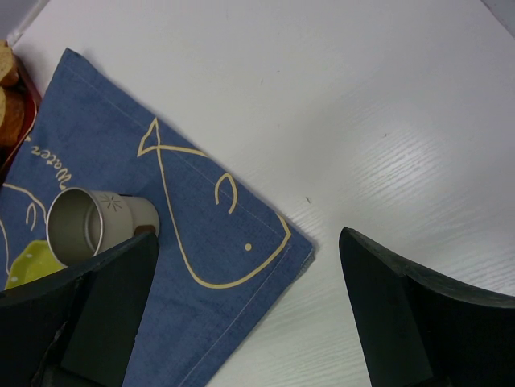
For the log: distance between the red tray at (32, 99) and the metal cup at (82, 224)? 25.6 cm
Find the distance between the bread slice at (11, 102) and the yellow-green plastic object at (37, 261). 23.4 cm
